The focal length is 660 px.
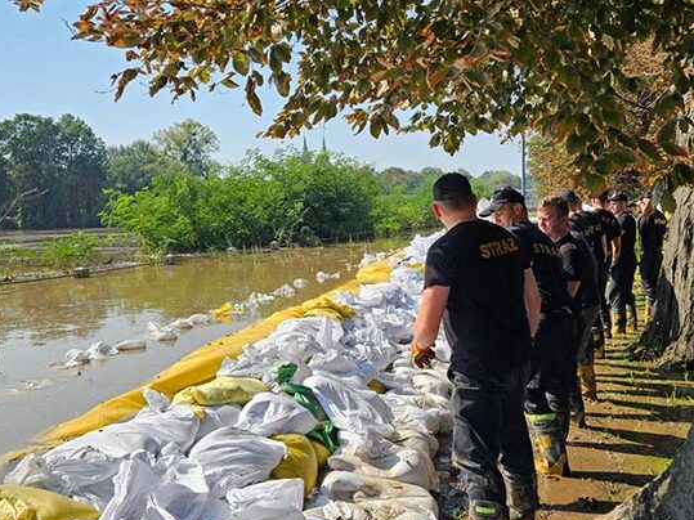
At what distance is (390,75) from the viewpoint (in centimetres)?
189

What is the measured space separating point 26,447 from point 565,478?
3.28 m

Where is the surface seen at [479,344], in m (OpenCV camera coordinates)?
(0.46, 0.29, 2.27)

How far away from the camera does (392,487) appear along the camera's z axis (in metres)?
2.69

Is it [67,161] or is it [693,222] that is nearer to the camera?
[693,222]

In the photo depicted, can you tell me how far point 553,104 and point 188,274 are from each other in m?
13.7

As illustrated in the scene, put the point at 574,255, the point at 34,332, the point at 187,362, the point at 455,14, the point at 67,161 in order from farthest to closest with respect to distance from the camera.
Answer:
the point at 67,161
the point at 34,332
the point at 187,362
the point at 574,255
the point at 455,14

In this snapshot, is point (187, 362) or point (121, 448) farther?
point (187, 362)

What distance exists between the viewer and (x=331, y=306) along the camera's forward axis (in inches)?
226

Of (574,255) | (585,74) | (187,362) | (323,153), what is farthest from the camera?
(323,153)

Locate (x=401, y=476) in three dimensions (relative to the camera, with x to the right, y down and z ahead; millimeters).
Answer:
(230, 917, 2788)

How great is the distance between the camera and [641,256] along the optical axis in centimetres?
628

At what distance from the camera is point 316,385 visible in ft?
11.8

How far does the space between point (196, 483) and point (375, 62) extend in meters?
1.68

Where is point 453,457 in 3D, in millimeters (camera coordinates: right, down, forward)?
(389, 718, 2387)

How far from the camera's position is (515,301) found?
7.69 feet

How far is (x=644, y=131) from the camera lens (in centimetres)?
183

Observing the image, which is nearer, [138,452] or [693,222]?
[138,452]

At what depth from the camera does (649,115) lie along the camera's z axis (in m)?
1.73

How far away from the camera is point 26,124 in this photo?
57.6 meters

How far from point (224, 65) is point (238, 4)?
0.20m

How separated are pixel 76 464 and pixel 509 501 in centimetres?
172

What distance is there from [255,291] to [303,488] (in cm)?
981
